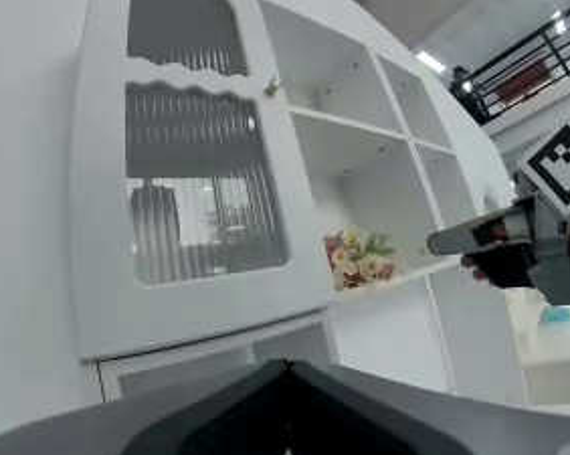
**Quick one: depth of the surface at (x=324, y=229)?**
77 cm

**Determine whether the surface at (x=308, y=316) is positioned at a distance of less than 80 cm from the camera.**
yes

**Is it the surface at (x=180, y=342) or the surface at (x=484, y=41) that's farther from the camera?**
the surface at (x=484, y=41)

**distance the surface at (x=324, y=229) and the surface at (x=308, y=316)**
41 cm

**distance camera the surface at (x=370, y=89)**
77 cm

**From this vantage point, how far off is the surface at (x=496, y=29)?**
445 cm

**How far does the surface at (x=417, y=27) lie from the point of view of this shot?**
458 cm

